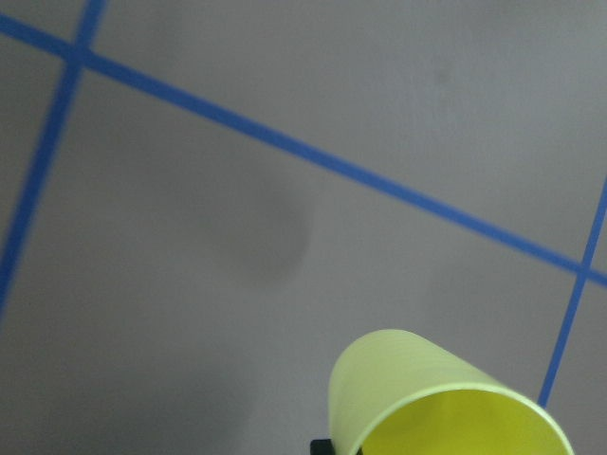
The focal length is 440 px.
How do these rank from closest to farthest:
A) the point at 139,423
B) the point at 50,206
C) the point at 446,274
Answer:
1. the point at 50,206
2. the point at 139,423
3. the point at 446,274

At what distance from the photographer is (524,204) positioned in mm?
353

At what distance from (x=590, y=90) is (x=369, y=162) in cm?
20.9

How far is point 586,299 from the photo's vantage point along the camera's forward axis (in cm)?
37.5

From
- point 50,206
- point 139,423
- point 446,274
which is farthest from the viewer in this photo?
point 446,274

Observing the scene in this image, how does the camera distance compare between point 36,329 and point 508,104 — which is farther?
point 508,104

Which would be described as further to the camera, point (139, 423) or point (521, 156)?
point (521, 156)

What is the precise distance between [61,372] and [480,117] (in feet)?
1.109

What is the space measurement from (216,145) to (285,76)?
6.5 centimetres

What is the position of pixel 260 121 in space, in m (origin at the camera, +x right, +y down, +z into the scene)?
(-0.029, -0.071, 0.290)

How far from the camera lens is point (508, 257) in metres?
0.351

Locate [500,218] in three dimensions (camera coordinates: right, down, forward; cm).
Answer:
(15.5, -0.9, 34.7)

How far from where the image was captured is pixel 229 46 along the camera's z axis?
280 millimetres

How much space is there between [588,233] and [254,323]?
290 millimetres

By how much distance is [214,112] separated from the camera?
0.922 ft

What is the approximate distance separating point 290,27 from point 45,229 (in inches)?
7.78

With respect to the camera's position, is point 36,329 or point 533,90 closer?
point 36,329

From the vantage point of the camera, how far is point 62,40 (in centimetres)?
25.4

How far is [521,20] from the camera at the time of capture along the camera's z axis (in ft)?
1.118

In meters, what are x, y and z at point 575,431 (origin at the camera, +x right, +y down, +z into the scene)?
(0.235, 0.175, 0.379)

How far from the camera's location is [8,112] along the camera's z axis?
248 millimetres

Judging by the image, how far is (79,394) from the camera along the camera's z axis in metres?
0.269

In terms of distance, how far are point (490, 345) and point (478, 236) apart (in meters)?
0.088
